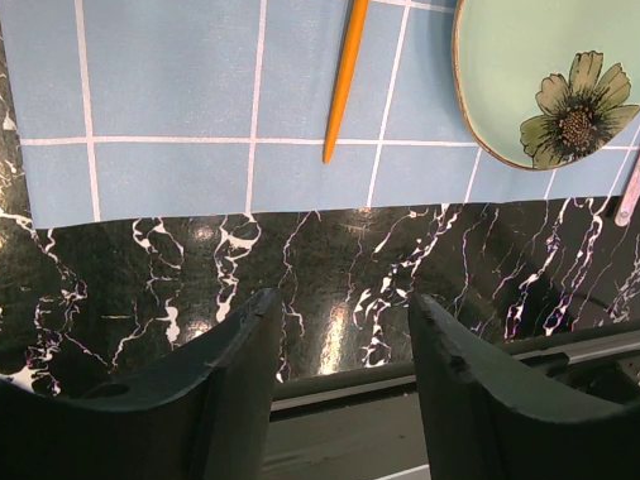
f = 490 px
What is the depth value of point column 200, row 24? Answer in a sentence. The z-distance from the camera to point column 200, row 24 is 24.2 centimetres.
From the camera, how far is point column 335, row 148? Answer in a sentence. Looking through the camera, point column 335, row 148 is about 30.3 centimetres away.
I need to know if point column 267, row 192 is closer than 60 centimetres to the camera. Yes.
